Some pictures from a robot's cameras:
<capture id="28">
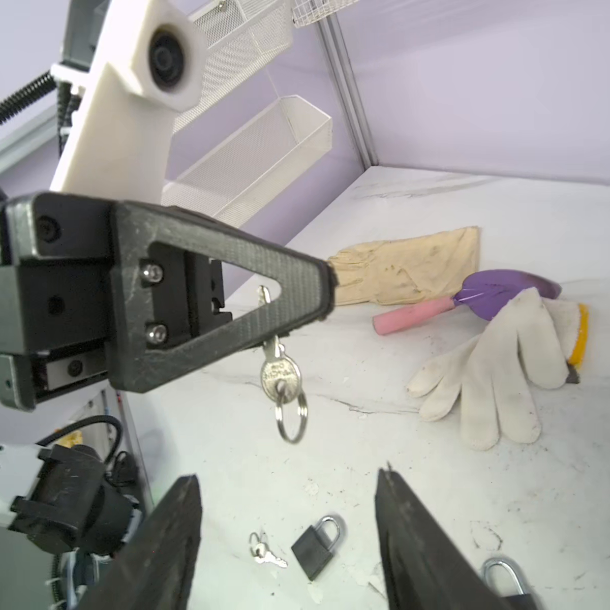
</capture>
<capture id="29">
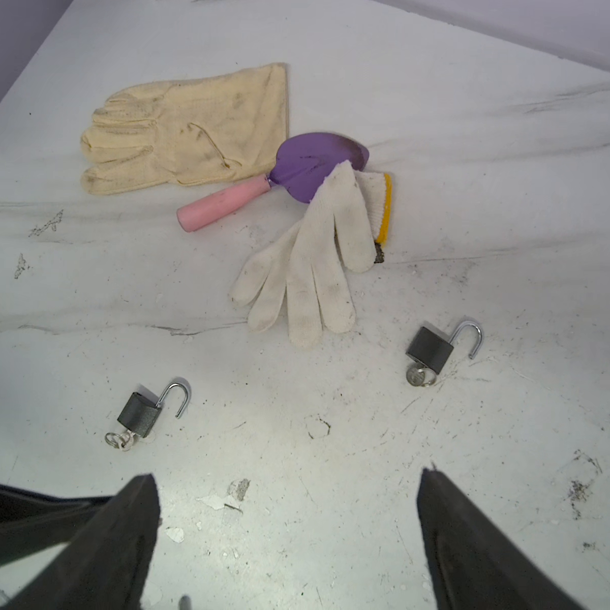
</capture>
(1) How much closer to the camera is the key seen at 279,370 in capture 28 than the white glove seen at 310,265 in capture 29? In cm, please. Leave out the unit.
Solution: 21.2
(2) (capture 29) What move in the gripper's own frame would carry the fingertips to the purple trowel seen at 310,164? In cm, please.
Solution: right by 3.0; up by 4.2; forward by 30.4
